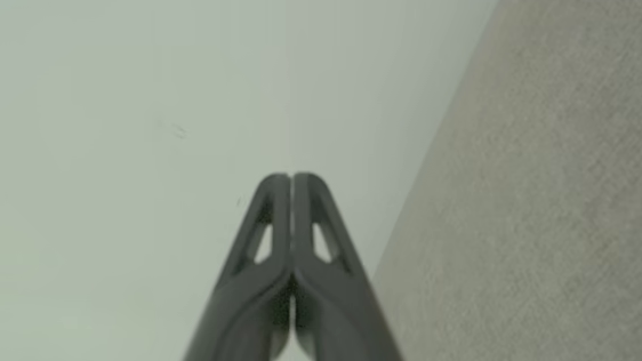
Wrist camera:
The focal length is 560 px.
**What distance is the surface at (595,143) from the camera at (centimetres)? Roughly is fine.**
Approx. 25 cm.

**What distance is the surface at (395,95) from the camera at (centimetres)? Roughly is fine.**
Approx. 67 cm.

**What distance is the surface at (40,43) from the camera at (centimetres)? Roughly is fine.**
Approx. 63 cm.

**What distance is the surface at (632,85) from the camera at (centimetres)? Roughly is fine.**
Approx. 23 cm.

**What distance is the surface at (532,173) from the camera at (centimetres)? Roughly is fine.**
Approx. 29 cm.

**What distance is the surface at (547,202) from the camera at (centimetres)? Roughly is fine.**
Approx. 27 cm.

